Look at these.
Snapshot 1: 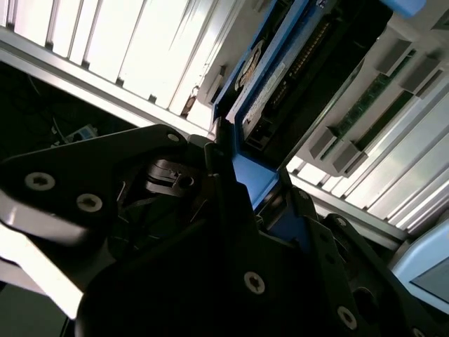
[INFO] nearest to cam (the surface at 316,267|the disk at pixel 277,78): The surface at 316,267.
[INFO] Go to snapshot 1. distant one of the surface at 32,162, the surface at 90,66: The surface at 90,66.
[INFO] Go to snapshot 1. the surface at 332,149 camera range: 30.9 cm.
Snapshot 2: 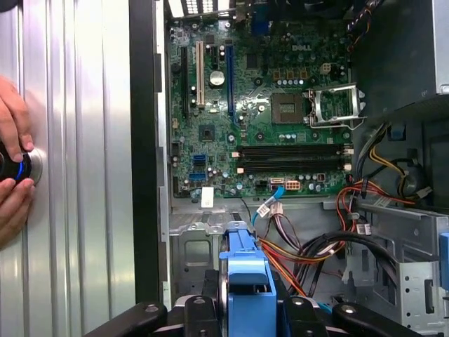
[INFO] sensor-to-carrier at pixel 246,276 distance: 12.0 cm.
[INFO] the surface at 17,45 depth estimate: 38.9 cm.
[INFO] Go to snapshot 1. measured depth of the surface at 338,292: 7.3 cm.
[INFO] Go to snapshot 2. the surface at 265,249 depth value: 33.5 cm.
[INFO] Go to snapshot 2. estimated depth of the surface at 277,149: 37.0 cm.
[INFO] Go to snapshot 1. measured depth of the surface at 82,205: 6.6 cm.
